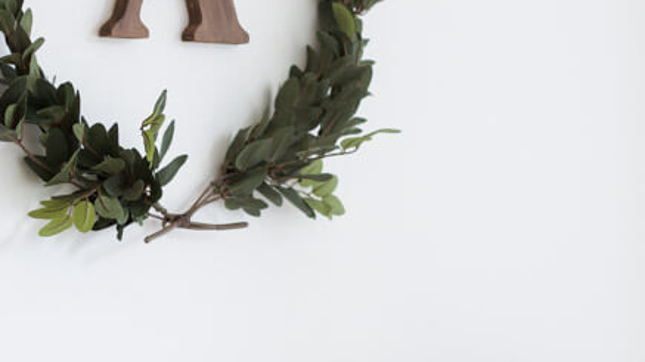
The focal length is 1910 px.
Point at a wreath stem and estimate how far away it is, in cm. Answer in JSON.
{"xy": [191, 212], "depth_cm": 194.7}
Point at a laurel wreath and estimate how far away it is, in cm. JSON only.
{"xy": [56, 108], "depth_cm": 183.3}
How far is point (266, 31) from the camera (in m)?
2.028
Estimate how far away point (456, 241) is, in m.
2.182
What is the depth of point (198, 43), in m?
1.975
